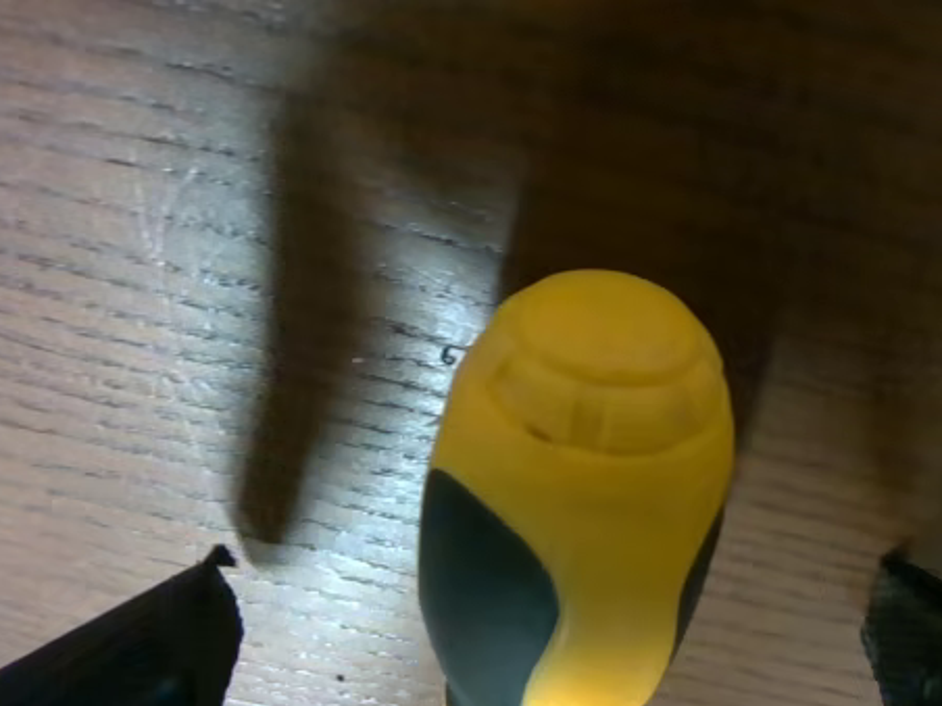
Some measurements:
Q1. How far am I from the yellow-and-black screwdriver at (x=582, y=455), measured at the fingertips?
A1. approx 52 millimetres

